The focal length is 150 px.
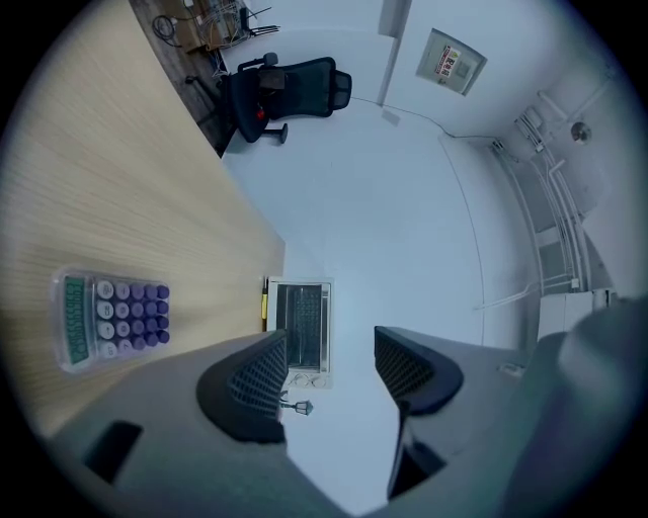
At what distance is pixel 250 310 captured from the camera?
1.436 feet

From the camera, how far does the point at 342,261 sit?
843 millimetres

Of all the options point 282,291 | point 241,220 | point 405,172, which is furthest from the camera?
point 405,172

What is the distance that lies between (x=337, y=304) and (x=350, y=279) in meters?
0.15

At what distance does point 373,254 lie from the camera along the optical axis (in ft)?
2.80

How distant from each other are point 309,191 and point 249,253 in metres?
0.65

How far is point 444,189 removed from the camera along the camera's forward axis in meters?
0.96

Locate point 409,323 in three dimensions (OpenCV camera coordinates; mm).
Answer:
(474, 382, 776)

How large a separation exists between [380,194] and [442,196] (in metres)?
0.53

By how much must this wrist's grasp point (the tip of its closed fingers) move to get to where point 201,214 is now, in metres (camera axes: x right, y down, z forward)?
(-0.235, -0.130, 0.119)

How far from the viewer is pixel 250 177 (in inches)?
37.07

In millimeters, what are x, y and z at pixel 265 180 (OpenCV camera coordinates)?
(-414, -518, 935)

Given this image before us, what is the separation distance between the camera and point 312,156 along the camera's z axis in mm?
992

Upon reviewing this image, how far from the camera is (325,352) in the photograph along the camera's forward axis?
1.567 feet

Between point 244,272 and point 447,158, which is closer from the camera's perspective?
point 244,272

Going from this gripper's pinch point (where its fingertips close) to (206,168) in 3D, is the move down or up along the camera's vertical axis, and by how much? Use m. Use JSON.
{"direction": "up", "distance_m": 0.218}

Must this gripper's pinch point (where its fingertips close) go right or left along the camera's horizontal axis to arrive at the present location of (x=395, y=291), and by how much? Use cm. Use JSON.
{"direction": "right", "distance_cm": 37.9}

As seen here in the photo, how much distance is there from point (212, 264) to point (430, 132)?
6.636ft

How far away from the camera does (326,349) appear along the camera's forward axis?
48.0 centimetres

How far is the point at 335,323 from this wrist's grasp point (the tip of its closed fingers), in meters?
0.73

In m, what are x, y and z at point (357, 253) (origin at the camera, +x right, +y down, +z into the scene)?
(0.175, -0.019, 0.853)

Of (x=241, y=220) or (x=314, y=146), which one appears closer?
(x=241, y=220)

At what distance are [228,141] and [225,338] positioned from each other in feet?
4.90

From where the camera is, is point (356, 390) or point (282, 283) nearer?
point (282, 283)

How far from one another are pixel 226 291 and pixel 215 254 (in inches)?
3.80

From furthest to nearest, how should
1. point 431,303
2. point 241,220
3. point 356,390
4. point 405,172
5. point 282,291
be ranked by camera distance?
point 405,172, point 431,303, point 356,390, point 282,291, point 241,220

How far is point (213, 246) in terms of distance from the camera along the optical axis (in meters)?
0.27
